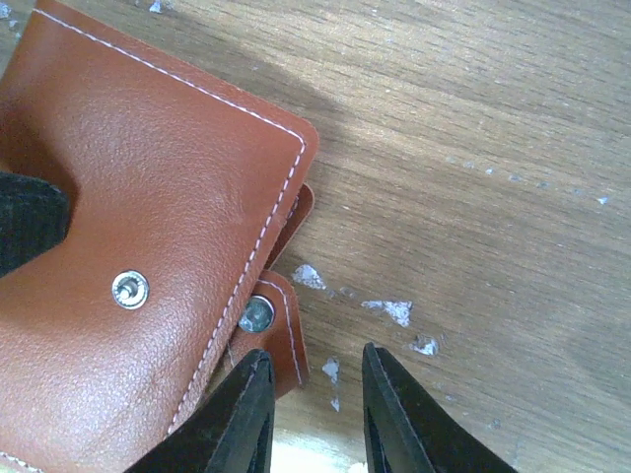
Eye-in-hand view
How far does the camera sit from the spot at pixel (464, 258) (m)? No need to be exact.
0.10 m
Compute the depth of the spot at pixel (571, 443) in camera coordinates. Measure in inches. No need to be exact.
4 in
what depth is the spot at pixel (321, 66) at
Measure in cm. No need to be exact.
10 cm
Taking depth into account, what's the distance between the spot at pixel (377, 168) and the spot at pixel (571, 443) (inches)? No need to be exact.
3 in
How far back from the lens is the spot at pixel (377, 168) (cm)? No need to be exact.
10 cm
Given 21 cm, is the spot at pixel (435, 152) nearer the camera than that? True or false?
True
